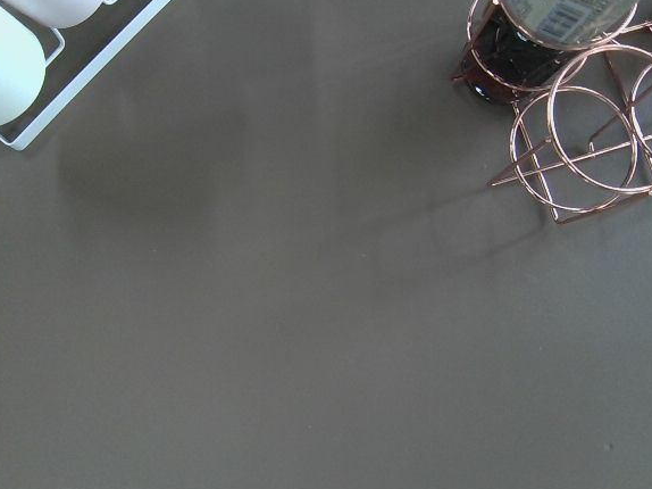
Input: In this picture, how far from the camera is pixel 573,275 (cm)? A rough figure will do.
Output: 41 cm.
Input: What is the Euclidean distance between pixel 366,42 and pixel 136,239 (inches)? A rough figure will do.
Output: 9 in.
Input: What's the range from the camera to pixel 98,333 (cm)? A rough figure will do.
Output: 39 cm.
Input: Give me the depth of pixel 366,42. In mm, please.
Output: 427 mm.
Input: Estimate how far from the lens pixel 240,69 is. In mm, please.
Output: 421 mm.
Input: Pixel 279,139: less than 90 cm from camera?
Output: Yes.
